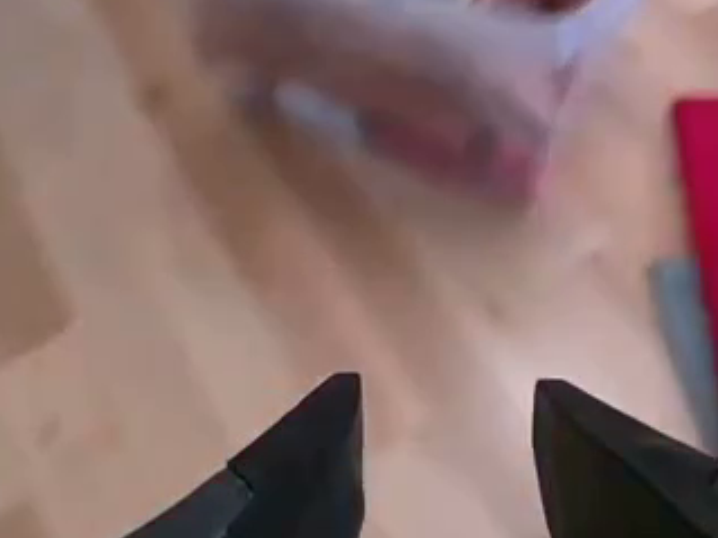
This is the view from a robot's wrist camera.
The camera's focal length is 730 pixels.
Q: Point (453, 68) vs point (79, 293), which is nearer the lens?
A: Of point (453, 68) and point (79, 293), the one in front from the camera's view is point (453, 68).
Q: Could you check if point (255, 343) is closer to the camera than 190 mm? Reply YES or NO.
A: NO
Q: Less than 600 mm between the lens and point (685, 413)? Reply YES or NO.
A: YES
